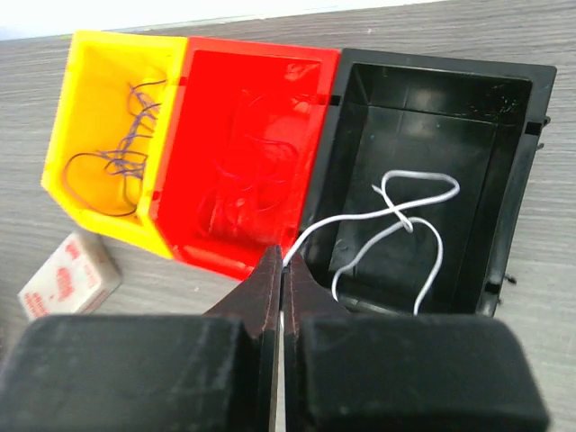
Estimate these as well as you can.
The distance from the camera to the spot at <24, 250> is 16.8 inches.
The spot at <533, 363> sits 9.8 inches from the camera.
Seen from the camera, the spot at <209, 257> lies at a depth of 11.4 inches.
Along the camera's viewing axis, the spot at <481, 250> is 8.5 inches out.
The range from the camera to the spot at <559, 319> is 9.6 inches.
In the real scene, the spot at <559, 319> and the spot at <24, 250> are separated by 21.5 inches, point to point.
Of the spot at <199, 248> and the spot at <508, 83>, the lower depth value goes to the spot at <508, 83>.
